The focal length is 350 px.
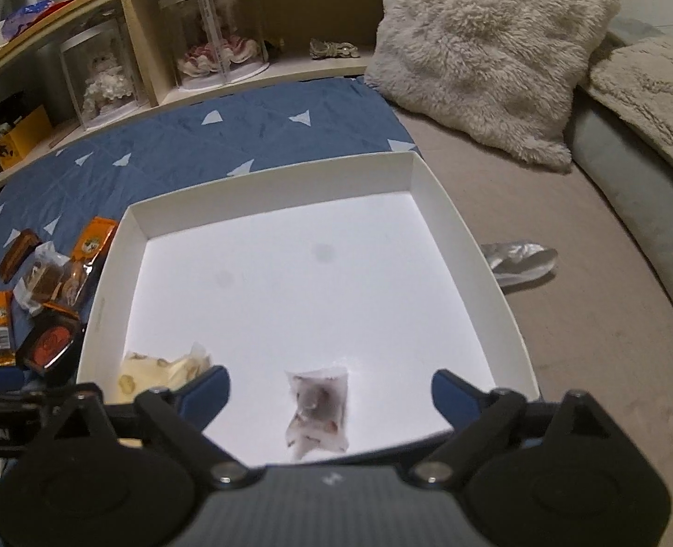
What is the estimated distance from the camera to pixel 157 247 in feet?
1.15

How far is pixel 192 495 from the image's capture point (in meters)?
0.04

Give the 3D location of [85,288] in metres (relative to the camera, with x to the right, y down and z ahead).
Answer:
(-0.272, 0.012, 0.303)

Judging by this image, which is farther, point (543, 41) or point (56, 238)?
point (56, 238)

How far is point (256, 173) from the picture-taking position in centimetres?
33.5

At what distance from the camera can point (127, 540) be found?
3.2 centimetres

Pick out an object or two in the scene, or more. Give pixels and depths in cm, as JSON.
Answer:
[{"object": "black-tray mooncake", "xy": [51, 344], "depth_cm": 24.3}, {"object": "silver wrapper", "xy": [518, 261], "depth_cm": 30.9}, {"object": "fluffy cream pillow", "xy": [486, 56], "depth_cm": 36.6}, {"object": "dark sweet", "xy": [318, 405], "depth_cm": 21.8}, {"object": "white shallow box", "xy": [286, 265], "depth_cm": 31.7}, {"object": "pale yellow snack packet", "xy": [165, 368], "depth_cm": 23.5}]

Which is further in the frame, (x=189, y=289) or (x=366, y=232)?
(x=366, y=232)

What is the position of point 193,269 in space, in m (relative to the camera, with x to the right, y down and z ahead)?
(-0.142, -0.005, 0.322)

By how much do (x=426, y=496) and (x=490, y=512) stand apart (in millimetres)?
12

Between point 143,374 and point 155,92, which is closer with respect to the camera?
point 143,374

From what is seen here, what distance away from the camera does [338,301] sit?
289 millimetres

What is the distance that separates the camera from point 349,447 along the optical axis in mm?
211

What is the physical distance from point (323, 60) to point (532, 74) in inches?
16.73

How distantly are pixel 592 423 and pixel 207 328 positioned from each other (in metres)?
0.28

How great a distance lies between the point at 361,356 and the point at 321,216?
0.16 metres

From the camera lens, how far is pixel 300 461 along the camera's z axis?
8.11 inches

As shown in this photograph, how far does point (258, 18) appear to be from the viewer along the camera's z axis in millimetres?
559
